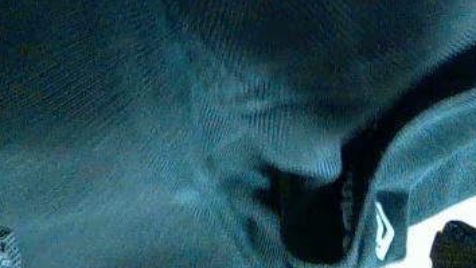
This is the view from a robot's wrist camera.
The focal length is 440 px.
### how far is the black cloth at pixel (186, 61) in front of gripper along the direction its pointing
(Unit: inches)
About 1.0 inches

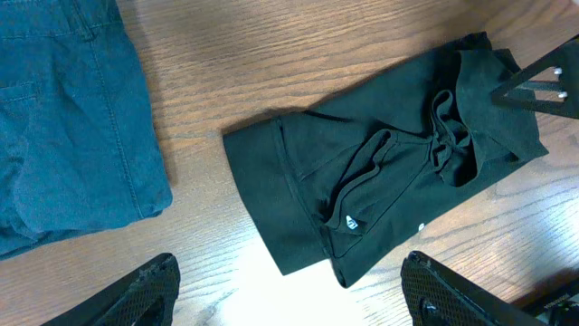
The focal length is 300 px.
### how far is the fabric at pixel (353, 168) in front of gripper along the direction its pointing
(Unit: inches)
About 10.3 inches

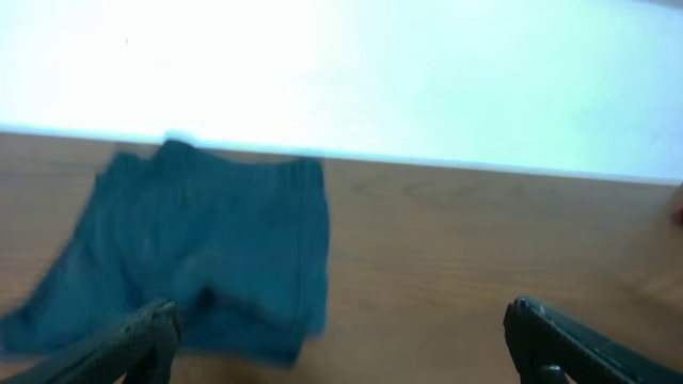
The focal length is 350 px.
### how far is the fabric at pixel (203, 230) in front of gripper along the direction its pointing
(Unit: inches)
About 8.1 inches

